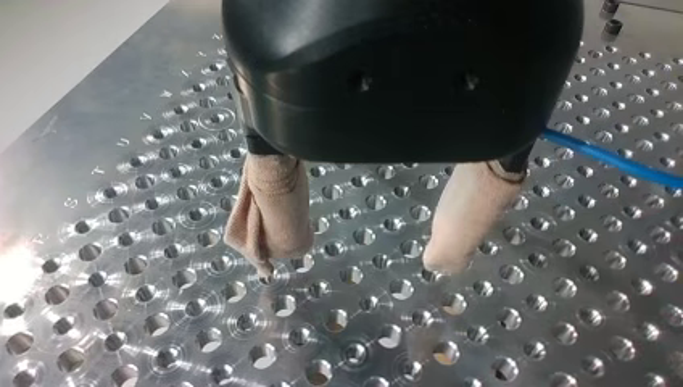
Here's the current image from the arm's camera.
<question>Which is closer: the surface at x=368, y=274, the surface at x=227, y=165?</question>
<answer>the surface at x=368, y=274</answer>
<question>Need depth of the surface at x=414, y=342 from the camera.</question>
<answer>17.4cm</answer>
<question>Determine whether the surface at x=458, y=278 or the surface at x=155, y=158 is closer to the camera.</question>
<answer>the surface at x=458, y=278</answer>
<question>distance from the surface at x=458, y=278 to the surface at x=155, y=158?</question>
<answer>14.7cm</answer>
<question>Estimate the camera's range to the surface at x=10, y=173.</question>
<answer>21.8cm</answer>
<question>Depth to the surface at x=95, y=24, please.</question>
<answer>30.4cm</answer>
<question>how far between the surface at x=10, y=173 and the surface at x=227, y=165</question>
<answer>9.5cm</answer>
